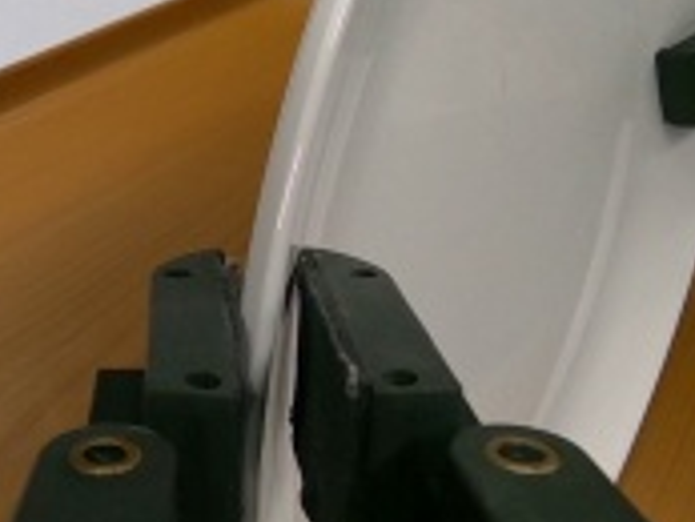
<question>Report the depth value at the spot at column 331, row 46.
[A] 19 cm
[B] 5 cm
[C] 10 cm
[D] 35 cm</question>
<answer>C</answer>
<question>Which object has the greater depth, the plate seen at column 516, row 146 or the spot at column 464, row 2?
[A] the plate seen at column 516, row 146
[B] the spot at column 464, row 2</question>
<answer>A</answer>
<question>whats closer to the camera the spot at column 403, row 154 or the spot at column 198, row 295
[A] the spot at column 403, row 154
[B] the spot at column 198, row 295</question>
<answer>B</answer>
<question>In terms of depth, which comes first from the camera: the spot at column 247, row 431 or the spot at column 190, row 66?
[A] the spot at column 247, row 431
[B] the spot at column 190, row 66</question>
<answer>A</answer>
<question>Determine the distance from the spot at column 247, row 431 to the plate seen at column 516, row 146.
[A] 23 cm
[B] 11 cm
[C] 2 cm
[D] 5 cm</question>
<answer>B</answer>
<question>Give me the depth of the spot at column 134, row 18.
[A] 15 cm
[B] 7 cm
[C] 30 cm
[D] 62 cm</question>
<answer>C</answer>
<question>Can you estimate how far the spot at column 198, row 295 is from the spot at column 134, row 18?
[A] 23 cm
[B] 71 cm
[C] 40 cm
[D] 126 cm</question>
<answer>A</answer>
